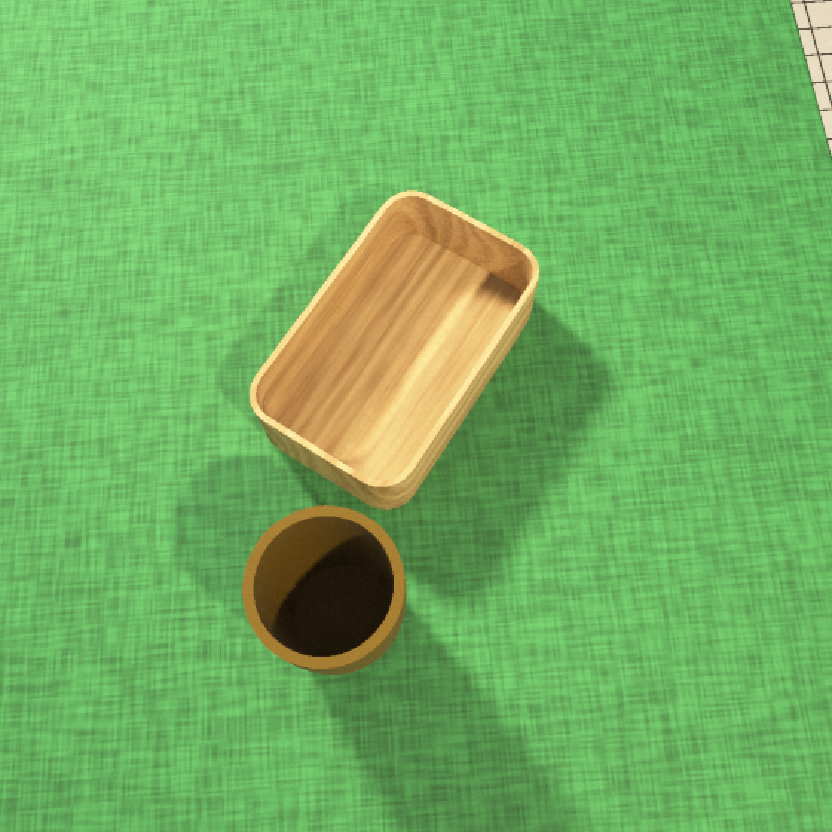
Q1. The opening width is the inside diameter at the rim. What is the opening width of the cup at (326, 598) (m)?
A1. around 0.045 m

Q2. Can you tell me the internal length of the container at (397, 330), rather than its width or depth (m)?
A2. around 0.112 m

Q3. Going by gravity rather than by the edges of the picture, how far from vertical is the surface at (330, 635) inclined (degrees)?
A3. around 90°

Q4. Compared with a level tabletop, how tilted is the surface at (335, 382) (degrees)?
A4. around 0°

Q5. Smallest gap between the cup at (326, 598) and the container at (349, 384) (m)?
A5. around 0.019 m

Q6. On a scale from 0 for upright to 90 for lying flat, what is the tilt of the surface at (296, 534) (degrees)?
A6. around 1°

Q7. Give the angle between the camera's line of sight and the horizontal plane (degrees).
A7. around 70°

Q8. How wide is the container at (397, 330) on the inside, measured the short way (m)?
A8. around 0.067 m

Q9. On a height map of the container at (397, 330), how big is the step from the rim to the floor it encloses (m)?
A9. around 0.031 m

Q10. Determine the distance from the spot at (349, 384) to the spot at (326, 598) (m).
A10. around 0.090 m

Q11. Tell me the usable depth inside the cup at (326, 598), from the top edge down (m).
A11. around 0.063 m

